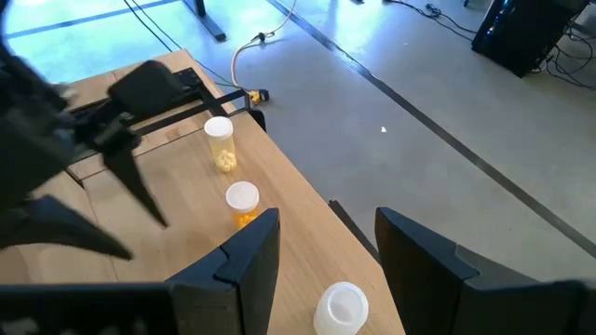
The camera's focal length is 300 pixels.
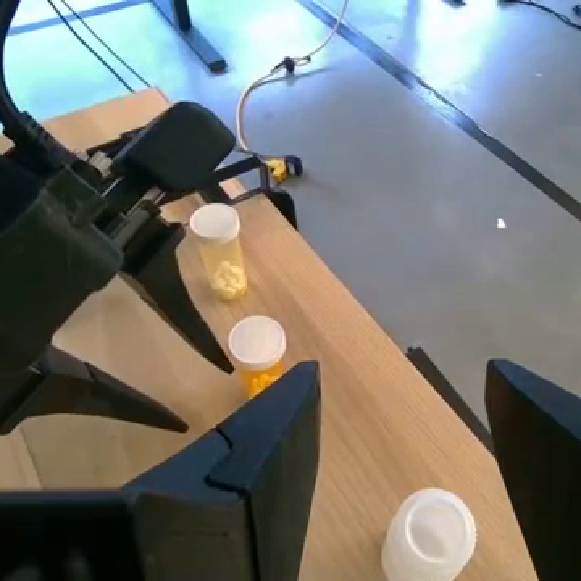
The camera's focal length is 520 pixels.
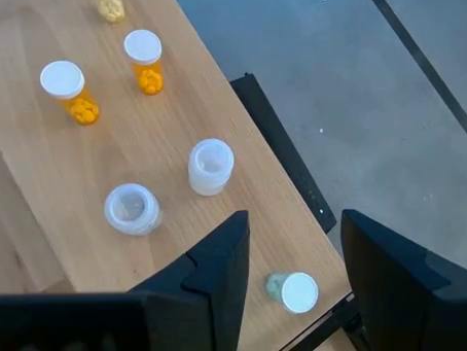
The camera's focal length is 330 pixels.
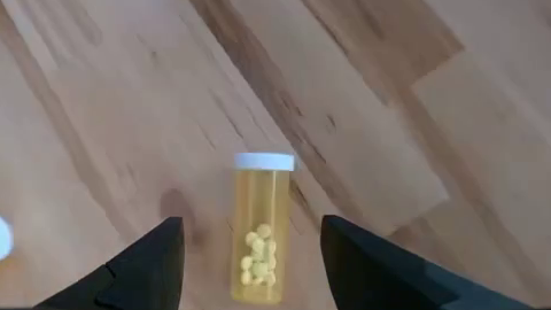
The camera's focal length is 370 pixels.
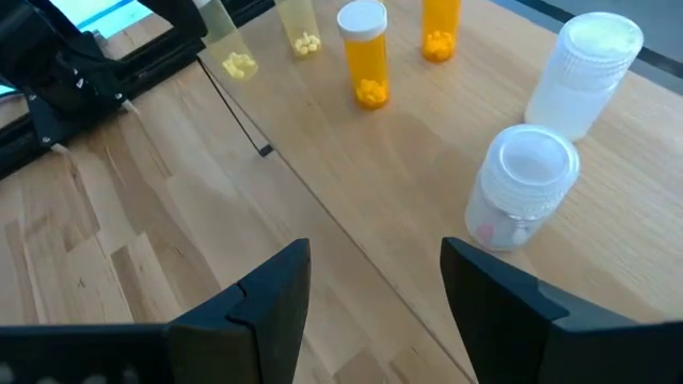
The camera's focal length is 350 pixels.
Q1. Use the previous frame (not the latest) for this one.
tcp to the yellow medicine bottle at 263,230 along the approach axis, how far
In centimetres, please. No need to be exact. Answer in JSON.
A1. {"answer_cm": 5}

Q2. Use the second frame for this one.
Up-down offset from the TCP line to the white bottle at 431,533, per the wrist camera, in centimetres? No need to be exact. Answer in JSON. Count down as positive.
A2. {"down_cm": 10}

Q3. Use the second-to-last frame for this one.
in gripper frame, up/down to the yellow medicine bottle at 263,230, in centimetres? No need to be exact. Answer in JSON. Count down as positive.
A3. {"down_cm": 3}

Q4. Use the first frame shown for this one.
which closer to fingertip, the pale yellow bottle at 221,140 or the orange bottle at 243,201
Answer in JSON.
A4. {"answer": "orange bottle"}

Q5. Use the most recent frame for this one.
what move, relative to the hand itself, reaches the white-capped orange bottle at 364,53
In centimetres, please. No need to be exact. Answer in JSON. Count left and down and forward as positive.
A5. {"left_cm": 0, "down_cm": -6, "forward_cm": 11}

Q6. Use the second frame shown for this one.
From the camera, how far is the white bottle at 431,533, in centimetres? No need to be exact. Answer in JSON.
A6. {"answer_cm": 20}

